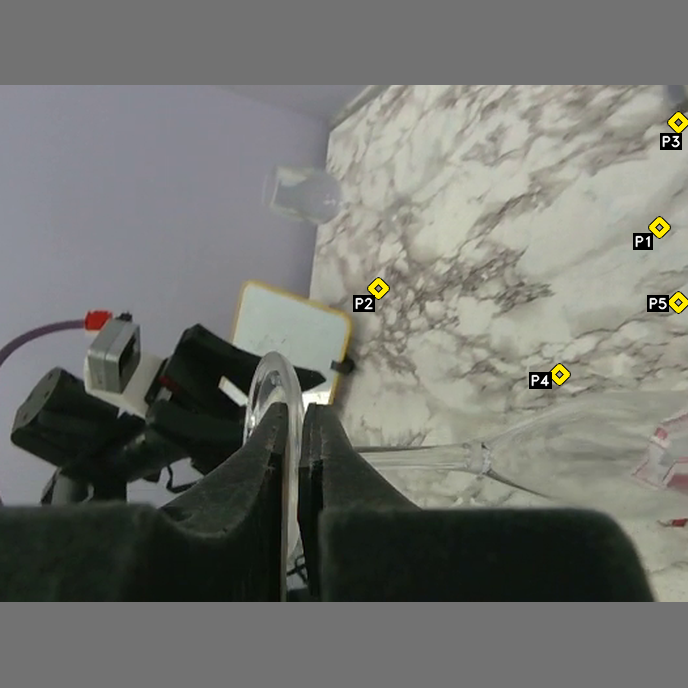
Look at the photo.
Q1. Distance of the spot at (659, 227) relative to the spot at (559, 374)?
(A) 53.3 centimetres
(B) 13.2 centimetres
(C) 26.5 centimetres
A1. (B) 13.2 centimetres

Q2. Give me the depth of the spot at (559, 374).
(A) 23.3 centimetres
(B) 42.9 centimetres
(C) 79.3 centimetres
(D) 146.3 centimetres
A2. (B) 42.9 centimetres

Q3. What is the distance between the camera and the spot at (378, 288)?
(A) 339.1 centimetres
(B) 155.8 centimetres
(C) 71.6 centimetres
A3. (C) 71.6 centimetres

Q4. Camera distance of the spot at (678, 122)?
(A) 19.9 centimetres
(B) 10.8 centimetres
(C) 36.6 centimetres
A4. (C) 36.6 centimetres

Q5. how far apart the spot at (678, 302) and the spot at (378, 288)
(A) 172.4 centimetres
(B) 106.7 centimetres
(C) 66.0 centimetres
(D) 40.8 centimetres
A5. (D) 40.8 centimetres

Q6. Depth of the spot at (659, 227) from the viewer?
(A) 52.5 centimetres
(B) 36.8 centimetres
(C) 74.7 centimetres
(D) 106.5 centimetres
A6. (B) 36.8 centimetres

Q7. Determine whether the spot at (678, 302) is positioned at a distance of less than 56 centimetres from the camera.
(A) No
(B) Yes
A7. (B) Yes

